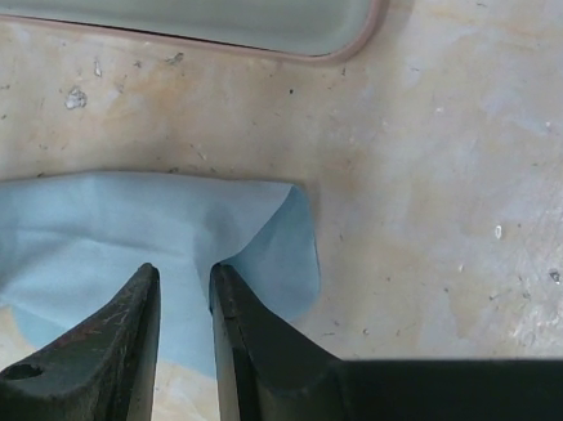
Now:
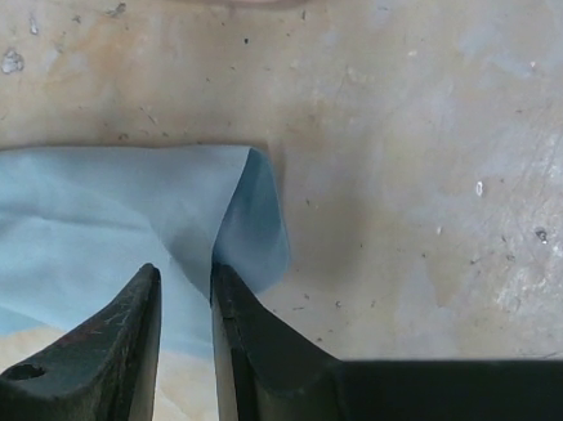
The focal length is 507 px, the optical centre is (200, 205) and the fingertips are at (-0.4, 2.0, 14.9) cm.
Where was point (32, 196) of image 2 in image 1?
[86, 219]
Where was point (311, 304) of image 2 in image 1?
[340, 331]
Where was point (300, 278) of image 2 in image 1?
[331, 306]
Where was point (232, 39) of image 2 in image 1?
[278, 89]
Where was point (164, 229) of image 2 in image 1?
[202, 255]
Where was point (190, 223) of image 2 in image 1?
[226, 249]
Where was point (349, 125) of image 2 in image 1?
[381, 170]
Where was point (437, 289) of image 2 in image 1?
[458, 321]
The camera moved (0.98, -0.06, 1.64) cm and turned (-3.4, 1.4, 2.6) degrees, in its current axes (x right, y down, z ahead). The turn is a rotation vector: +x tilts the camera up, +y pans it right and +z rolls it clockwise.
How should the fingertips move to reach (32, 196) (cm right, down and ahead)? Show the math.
In image 1: (86, 219)
Lens distortion: small
Without the rotation = (86, 219) rotated by (3.4, -1.4, -2.6) degrees = (73, 194)
Parallax in x = 73 − 32 = 41 px
Pixels from centre = 73 − 200 = -127 px
Depth = (focal length × move right − pixels from centre × move ahead) ÷ parallax = (507 × 0.98 − (-127) × 1.64) ÷ 41 = (496.86 − (-208.28)) ÷ 41 = 705.14 ÷ 41 = 17.2 cm
Right of the camera = (x − centre x) × depth ÷ focal length = (32 − 200) × 17.2 ÷ 507 = -5.7 cm
Down from the camera = (y − centre y) × depth ÷ focal length = (196 − 205) × 17.2 ÷ 507 = -0.3 cm
Offset = (right, down, depth) − fingertips = (-5.7, -0.3, 17.2) − (-0.4, 2.0, 14.9) = (-5.3, -2.3, 2.3) cm
Between the fingers? no
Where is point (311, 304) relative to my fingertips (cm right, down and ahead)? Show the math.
In image 1: (340, 331)
Lens distortion: small
Without the rotation = (340, 331) rotated by (3.4, -1.4, -2.6) degrees = (330, 293)
Parallax in x = 330 − 311 = 19 px
Pixels from centre = 330 − 200 = 130 px
Depth = (focal length × move right − pixels from centre × move ahead) ÷ parallax = (507 × 0.98 − 130 × 1.64) ÷ 19 = (496.86 − 213.2) ÷ 19 = 283.66 ÷ 19 = 14.9 cm
Right of the camera = (x − centre x) × depth ÷ focal length = (311 − 200) × 14.9 ÷ 507 = 3.3 cm
Down from the camera = (y − centre y) × depth ÷ focal length = (304 − 205) × 14.9 ÷ 507 = 2.9 cm
Offset = (right, down, depth) − fingertips = (3.3, 2.9, 14.9) − (-0.4, 2.0, 14.9) = (3.7, 0.9, 0.0) cm
Between the fingers? maybe
